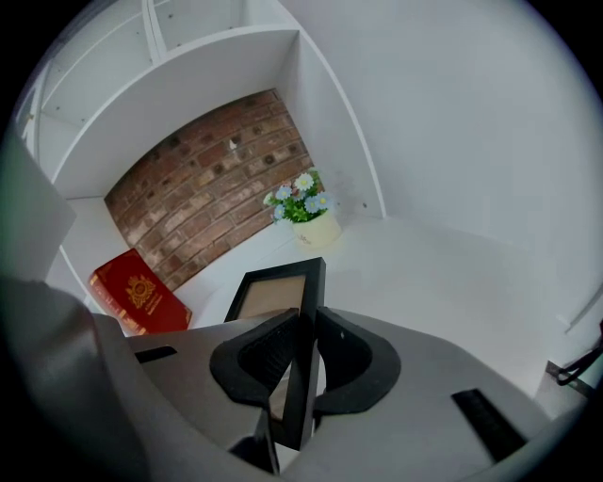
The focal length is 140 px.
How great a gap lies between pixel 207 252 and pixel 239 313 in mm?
437

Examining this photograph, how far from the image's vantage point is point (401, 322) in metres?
0.135

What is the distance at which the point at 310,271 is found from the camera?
0.445 ft

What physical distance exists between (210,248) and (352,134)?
0.559 metres

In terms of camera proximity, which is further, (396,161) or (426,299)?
(396,161)

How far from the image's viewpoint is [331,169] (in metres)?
0.403

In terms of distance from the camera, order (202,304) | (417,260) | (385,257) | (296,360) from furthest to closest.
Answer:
(202,304), (385,257), (417,260), (296,360)

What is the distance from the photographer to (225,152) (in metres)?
0.397

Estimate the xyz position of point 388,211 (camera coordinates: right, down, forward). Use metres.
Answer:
(0.202, -0.074, 0.320)

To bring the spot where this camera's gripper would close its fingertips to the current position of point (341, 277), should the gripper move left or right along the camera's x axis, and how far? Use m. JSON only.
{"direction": "right", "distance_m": 0.067}

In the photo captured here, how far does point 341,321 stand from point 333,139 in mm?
392

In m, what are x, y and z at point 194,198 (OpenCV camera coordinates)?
(-0.382, -0.147, 0.397)

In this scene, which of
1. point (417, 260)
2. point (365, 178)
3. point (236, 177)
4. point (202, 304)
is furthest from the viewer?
point (236, 177)

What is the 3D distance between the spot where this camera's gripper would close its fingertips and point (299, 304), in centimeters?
1.6

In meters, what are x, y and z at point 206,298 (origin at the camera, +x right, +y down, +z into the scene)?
(-0.329, 0.189, 0.390)

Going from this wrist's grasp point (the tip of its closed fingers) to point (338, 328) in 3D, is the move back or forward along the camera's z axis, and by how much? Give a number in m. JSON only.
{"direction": "back", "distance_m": 0.028}

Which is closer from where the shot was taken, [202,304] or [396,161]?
[396,161]

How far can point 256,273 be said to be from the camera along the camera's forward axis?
6.26 inches

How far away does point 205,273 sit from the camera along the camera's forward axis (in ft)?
1.325

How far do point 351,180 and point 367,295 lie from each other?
297 millimetres

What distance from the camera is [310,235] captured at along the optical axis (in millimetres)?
342

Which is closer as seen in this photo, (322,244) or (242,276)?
(322,244)

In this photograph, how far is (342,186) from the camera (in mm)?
407

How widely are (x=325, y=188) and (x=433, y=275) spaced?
432 millimetres

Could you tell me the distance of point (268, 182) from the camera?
1.582ft

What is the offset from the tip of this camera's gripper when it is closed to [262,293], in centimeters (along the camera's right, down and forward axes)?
(-4.1, 0.3, 3.7)

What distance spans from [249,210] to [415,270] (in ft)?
1.649
